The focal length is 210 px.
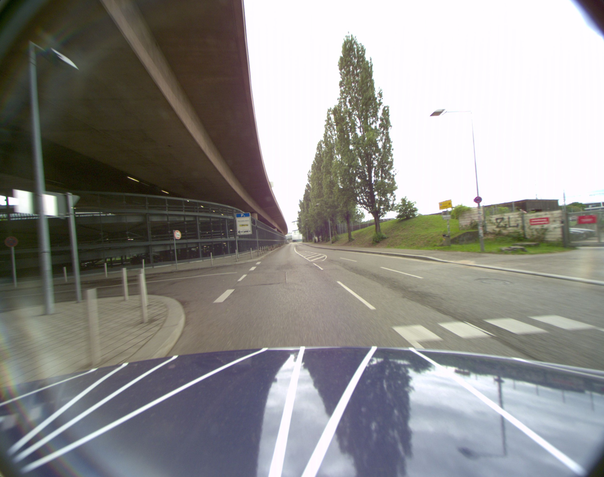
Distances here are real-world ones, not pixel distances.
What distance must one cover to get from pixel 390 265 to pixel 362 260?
2.61 m

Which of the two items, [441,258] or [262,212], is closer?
[441,258]

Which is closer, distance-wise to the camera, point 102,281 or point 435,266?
point 435,266

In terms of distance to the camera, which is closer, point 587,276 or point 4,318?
point 4,318

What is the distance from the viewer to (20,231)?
14.5 m

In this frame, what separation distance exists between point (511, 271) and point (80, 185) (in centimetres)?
3646

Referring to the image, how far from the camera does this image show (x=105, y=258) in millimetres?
15660

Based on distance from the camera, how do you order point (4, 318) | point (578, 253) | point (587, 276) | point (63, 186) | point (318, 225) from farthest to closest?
point (318, 225) > point (63, 186) > point (578, 253) > point (587, 276) > point (4, 318)

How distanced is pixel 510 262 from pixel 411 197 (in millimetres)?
21341

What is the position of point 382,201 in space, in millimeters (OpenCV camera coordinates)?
(9296, -4584, 24782)

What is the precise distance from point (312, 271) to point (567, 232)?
14548 mm

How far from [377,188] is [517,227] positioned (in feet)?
41.7

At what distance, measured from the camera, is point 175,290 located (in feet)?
26.8

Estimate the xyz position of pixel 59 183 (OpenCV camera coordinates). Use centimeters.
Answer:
(-2366, -557, 2056)

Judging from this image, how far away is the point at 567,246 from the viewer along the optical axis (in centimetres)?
1178

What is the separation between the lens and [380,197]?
25671 mm

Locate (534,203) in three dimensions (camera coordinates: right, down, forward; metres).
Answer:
(26.81, -4.37, 24.58)

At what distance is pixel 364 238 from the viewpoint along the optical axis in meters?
32.3

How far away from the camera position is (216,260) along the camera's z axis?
70.3 ft

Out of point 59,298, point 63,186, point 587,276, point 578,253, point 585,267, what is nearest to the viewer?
point 587,276

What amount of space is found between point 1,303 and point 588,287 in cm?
1939

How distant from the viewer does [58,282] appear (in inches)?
530

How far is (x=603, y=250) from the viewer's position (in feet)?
34.6
